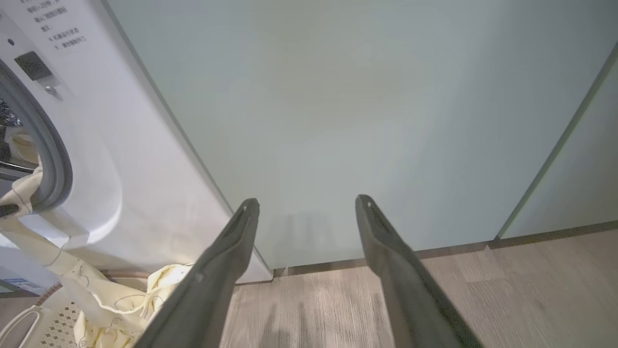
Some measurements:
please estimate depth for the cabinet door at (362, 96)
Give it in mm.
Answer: 216 mm.
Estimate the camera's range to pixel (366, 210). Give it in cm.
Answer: 9.6 cm.
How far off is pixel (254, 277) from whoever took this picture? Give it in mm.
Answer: 479 mm.
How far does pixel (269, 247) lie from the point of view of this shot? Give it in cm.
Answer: 39.2 cm.
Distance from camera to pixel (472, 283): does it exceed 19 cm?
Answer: Yes.
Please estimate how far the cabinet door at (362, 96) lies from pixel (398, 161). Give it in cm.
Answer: 9.7 cm.
